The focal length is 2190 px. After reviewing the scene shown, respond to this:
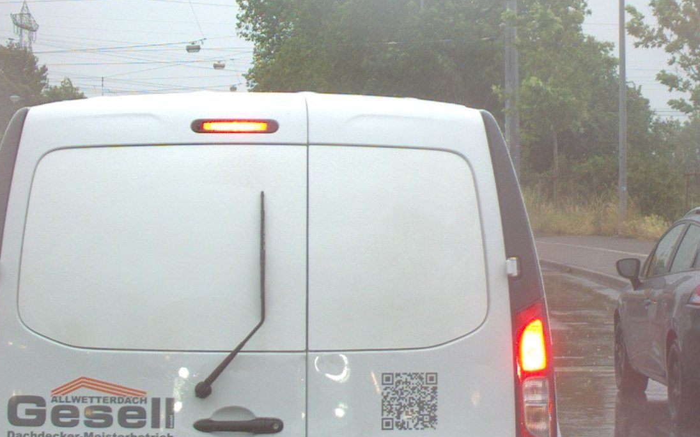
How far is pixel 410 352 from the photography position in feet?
19.0

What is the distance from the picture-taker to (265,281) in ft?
19.0

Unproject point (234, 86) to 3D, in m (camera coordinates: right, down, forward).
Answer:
(-0.30, -0.34, 5.77)

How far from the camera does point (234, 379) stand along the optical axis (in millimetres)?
5763

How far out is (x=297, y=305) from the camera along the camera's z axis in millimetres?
5766

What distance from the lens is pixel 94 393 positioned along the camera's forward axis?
5788mm

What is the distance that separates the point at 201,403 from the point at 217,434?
0.09 metres

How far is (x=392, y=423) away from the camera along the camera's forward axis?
5790 millimetres

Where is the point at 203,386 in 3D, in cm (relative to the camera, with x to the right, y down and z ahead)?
(-38, 44, 576)

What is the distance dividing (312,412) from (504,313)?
576 mm

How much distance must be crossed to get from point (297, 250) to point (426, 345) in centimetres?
42

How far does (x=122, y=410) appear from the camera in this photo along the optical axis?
578cm

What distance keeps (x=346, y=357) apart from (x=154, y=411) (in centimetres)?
53

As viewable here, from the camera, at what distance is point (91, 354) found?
18.9 feet

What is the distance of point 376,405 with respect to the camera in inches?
227

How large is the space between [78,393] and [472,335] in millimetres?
1052

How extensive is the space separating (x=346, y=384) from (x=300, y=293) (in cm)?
27

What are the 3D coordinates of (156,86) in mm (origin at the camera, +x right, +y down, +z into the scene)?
(-511, -347, 5807)
